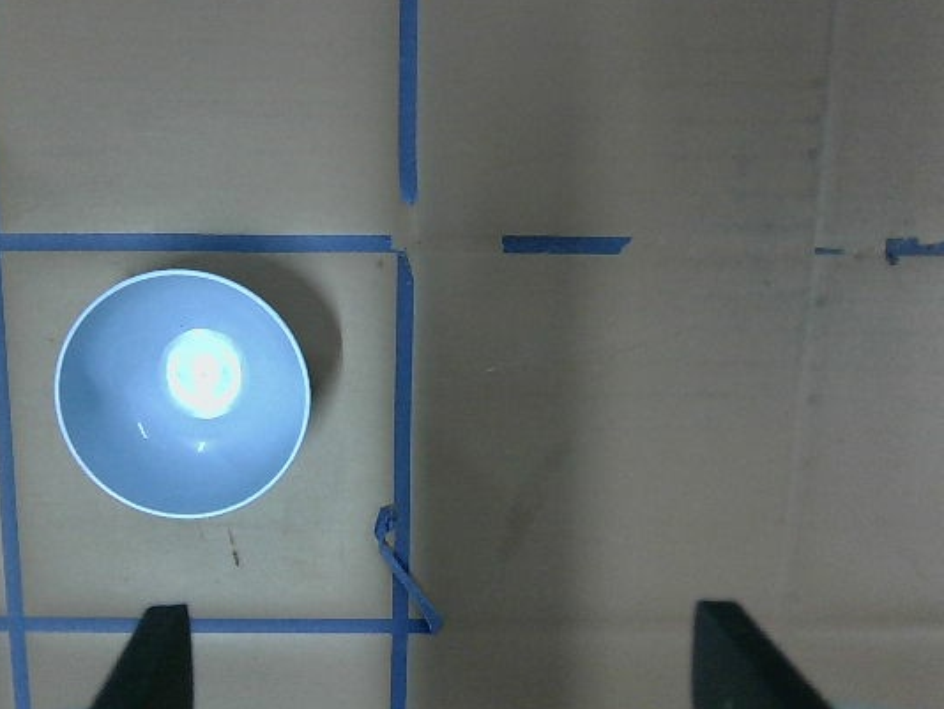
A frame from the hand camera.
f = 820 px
the light blue bowl at (181, 395) depth along approach from the jaw tips: 329 mm
the light blue bowl at (181, 395) lateral side vs the fingertips: left
